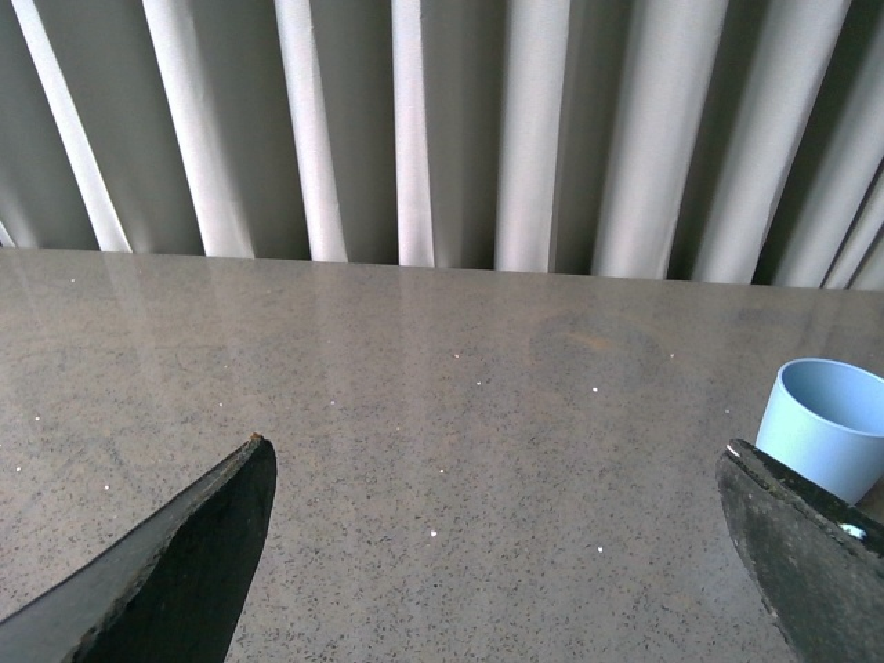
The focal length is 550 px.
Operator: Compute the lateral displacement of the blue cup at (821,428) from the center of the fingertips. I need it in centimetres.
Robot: From here, 22.0cm right.
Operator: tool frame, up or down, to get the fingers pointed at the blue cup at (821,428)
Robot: Shift down.
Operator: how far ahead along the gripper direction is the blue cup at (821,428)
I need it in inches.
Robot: Looks like 7.1in.
